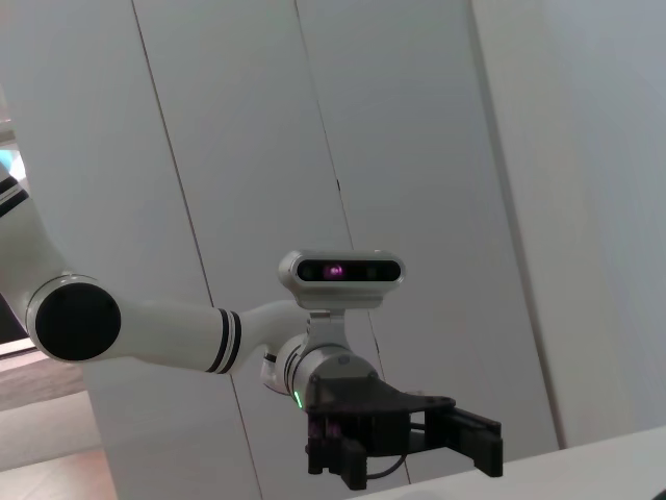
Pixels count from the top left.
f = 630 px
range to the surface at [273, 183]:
1.5 metres
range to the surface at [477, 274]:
1.5 metres
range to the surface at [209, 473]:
1.6 metres
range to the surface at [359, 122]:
1.4 metres
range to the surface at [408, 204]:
1.5 metres
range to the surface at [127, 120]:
1.4 metres
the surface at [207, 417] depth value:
1.5 metres
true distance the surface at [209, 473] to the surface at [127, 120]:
0.9 metres
